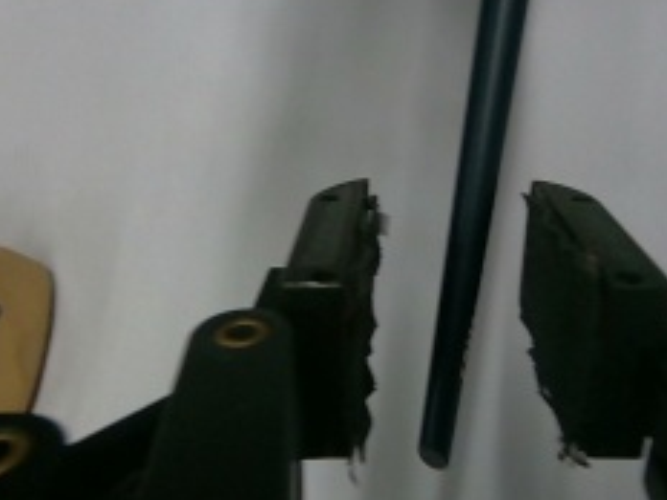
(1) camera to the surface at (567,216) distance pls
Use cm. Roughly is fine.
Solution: Roughly 9 centimeters.
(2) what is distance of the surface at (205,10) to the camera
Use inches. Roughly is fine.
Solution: Roughly 11 inches.
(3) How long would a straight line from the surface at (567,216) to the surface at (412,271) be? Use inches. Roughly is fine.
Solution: Roughly 4 inches.
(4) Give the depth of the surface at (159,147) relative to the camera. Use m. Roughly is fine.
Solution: Roughly 0.26 meters.
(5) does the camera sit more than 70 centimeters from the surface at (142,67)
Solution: Nope.
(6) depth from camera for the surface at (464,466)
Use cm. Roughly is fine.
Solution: Roughly 16 centimeters.
